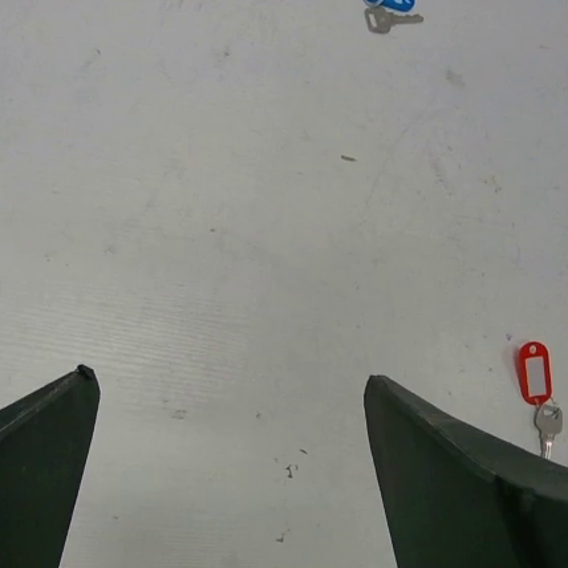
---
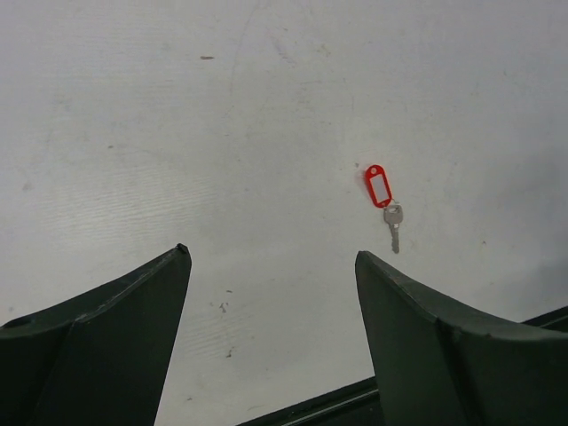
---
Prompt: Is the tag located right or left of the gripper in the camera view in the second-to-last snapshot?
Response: right

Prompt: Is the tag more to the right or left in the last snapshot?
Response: right

